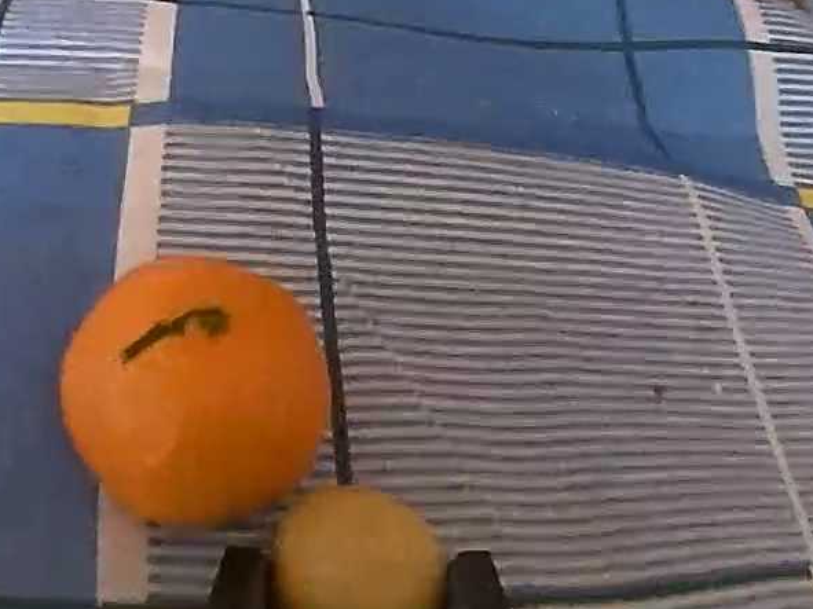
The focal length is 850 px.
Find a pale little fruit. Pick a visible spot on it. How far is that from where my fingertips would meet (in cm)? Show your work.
Where the fingertips would meet: pixel (350, 571), depth ≈ 13.1 cm
Pale little fruit: pixel (355, 557), depth ≈ 11.5 cm
Ahead = object depth - fingertip depth = 11.5 - 13.1 = -1.6 cm
Right of the fingertips ≈ 0.1 cm
Down from the fingertips ≈ -0.6 cm
Total distance = √(ahead² + right² + down²) = √((-1.6)² + 0.1² + (-0.6)²) = 1.7 cm
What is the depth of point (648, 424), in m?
0.161
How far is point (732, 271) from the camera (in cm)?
19.1
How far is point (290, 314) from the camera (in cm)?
12.6
